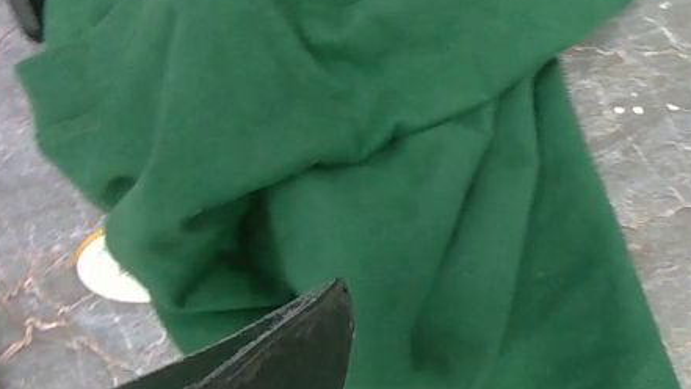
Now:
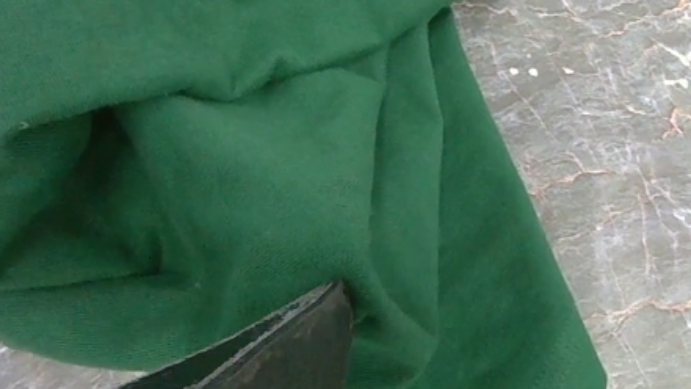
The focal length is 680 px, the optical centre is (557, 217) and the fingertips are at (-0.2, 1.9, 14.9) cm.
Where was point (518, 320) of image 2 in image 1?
[605, 348]
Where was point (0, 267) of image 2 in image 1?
[182, 298]
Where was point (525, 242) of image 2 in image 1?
[614, 275]
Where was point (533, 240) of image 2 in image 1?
[621, 274]
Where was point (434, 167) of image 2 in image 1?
[523, 208]
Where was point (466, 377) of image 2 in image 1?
out of view
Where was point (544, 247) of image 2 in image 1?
[631, 280]
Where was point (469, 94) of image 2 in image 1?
[569, 138]
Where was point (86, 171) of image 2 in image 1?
[246, 229]
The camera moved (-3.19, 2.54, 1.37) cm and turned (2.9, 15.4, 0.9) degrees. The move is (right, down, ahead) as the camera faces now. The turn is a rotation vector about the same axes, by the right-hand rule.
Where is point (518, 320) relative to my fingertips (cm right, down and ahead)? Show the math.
Match in image 1: (605, 348)
Lens distortion: small
With the camera's turn undone = (605, 348) rotated by (-2.9, -15.4, -0.9) degrees = (422, 388)
Parallax in x = 422 − 518 = -96 px
Pixels from centre = 422 − 557 = -135 px
Depth = (focal length × move right − pixels from centre × move ahead) / parallax = (680 × (-3.19) − (-135) × 1.37) / (-96) = (-2169.2 − (-184.95)) / (-96) = -1984.25 / (-96) = 20.7 cm
Right of the camera = (x − centre x) × depth / focal length = (518 − 557) × 20.7 / 680 = -1.2 cm
Down from the camera = (y − centre y) × depth / focal length = (320 − 217) × 20.7 / 680 = 3.1 cm
From the fingertips = (right, down, depth) − fingertips = (-1.2, 3.1, 20.7) − (-0.2, 1.9, 14.9) = (-1.0, 1.2, 5.8) cm
Is that point where the fingertips would close? no
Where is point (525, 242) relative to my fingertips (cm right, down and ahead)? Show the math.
Match in image 1: (614, 275)
Lens distortion: small
With the camera's turn undone = (614, 275) rotated by (-2.9, -15.4, -0.9) degrees = (431, 312)
Parallax in x = 431 − 525 = -94 px
Pixels from centre = 431 − 557 = -126 px
Depth = (focal length × move right − pixels from centre × move ahead) / parallax = (680 × (-3.19) − (-126) × 1.37) / (-94) = (-2169.2 − (-172.62)) / (-94) = -1996.58 / (-94) = 21.2 cm
Right of the camera = (x − centre x) × depth / focal length = (525 − 557) × 21.2 / 680 = -1.0 cm
Down from the camera = (y − centre y) × depth / focal length = (242 − 217) × 21.2 / 680 = 0.8 cm
From the fingertips = (right, down, depth) − fingertips = (-1.0, 0.8, 21.2) − (-0.2, 1.9, 14.9) = (-0.8, -1.1, 6.3) cm
Is that point where the fingertips would close? no
